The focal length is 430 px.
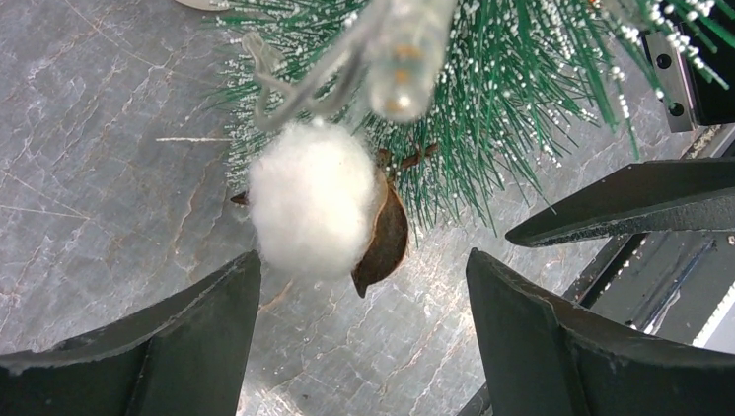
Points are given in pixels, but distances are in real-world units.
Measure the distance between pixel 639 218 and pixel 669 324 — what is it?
386 mm

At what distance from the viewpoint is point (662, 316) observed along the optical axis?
42.6 cm

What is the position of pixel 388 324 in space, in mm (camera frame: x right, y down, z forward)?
(17, 98, 358)

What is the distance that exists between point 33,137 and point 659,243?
22.35 inches

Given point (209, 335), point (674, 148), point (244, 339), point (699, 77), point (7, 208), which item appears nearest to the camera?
point (209, 335)

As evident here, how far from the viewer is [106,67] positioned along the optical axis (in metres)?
0.32

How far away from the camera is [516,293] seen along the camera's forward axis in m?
0.10

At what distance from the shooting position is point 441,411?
0.36m

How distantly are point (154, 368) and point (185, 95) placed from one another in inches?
11.99

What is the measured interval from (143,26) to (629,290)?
19.73 inches

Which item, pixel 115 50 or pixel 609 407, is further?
pixel 115 50

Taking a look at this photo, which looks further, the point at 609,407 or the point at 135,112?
the point at 135,112

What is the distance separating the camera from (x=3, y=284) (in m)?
0.29

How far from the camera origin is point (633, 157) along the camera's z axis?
44.3 centimetres

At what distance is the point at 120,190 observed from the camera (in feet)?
1.04

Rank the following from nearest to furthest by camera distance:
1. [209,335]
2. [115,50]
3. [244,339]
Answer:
[209,335], [244,339], [115,50]

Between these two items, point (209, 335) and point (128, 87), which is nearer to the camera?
point (209, 335)

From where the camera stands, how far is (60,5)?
318 millimetres

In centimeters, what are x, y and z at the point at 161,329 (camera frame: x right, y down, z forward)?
(-3.9, 2.3, 8.1)

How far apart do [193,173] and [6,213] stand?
126 millimetres

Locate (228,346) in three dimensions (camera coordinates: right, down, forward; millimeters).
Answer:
(-36, 36, 112)

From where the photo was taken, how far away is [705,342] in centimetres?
44.1

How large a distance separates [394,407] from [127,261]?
0.24m
